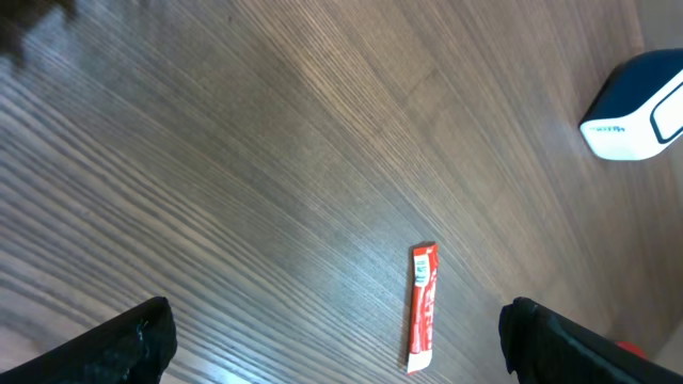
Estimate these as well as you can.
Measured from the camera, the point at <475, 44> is 33 cm away.
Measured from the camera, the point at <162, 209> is 24 cm away.
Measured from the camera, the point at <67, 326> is 23 cm away.
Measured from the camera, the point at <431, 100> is 32 cm away.
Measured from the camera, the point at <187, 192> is 24 cm away.
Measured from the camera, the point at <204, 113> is 23 cm away.
